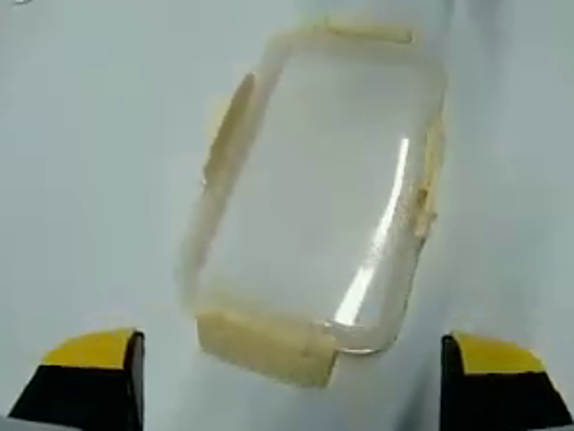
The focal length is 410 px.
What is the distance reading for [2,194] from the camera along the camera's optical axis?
0.243m

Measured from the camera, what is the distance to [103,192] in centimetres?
22.7

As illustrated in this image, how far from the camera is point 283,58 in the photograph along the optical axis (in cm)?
23.9

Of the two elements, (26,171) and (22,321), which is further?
(26,171)

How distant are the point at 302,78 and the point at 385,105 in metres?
0.053

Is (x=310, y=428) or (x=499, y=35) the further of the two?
(x=499, y=35)

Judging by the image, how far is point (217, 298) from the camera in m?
0.193

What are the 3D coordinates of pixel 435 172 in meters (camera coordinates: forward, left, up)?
(0.194, -0.074, 0.020)

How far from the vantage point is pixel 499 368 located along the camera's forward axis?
0.294 ft

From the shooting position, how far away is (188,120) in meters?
0.235

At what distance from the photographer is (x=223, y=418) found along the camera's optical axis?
17.2 centimetres

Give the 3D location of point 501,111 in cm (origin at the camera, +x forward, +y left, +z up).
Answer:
(20.2, -12.1, 5.5)

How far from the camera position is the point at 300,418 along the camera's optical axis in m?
0.167

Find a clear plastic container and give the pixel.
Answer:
(323, 182)

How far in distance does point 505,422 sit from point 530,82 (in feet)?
0.681

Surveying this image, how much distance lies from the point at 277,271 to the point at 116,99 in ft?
0.534

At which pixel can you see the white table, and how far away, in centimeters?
(72, 95), 26.4 centimeters

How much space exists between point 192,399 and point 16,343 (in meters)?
0.120

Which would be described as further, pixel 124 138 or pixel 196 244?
pixel 124 138
